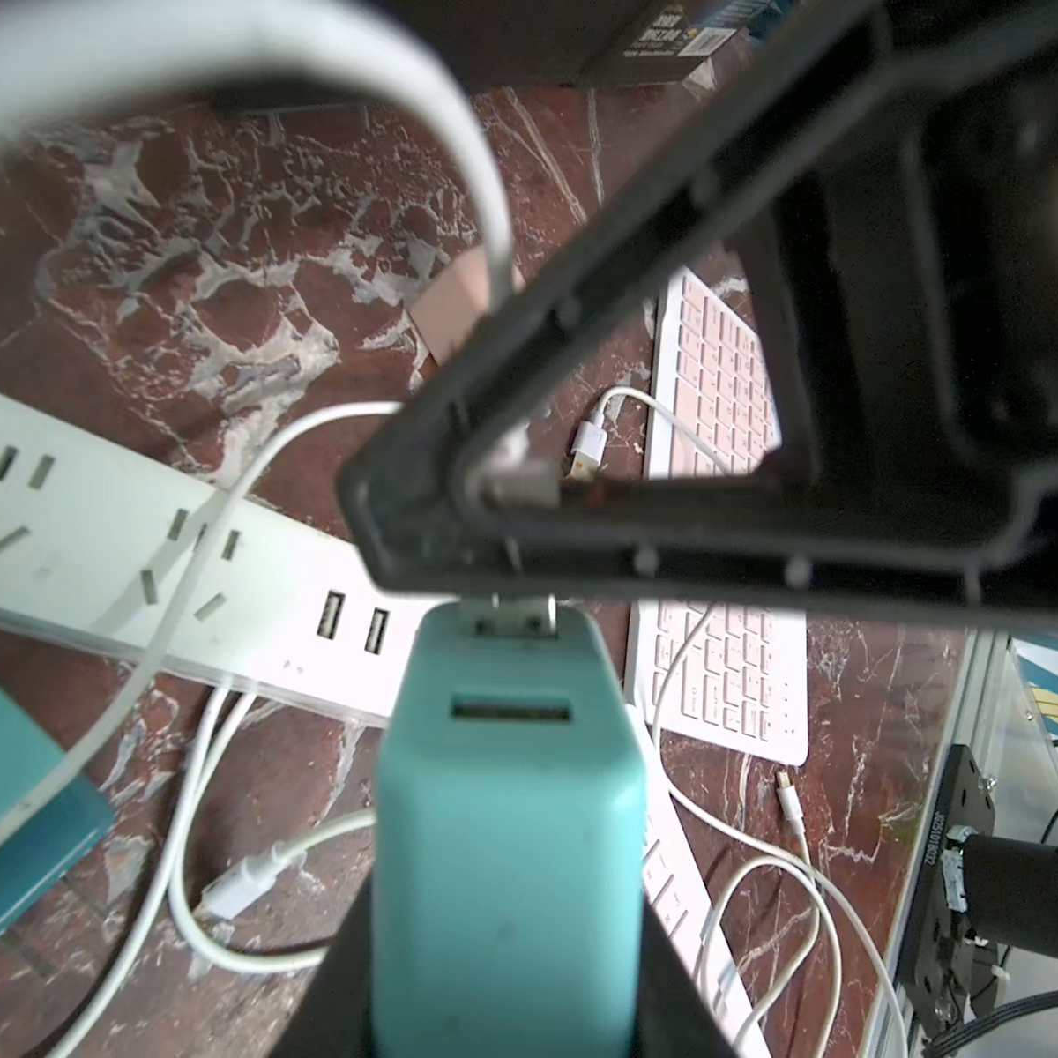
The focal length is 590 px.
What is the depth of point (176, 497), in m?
0.144
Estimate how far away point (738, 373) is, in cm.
36.7
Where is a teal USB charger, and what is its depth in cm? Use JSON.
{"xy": [512, 765], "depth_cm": 5.3}
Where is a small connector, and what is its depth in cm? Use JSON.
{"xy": [242, 887], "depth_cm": 14.9}
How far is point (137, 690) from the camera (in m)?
0.134
